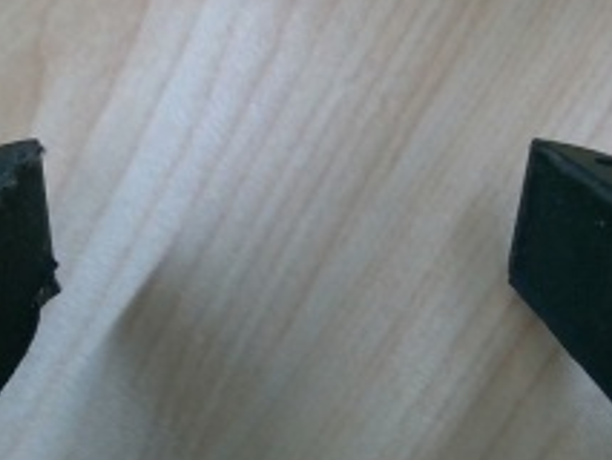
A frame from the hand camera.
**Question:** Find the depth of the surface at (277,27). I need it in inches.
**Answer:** 5.0 in

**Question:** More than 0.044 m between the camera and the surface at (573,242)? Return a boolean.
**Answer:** True

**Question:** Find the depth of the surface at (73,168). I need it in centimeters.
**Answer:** 12.2 cm

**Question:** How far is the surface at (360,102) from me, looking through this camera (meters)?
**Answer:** 0.121 m

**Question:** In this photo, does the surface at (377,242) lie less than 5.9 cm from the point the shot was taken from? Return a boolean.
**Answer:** False

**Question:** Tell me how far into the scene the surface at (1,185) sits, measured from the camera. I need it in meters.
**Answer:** 0.077 m

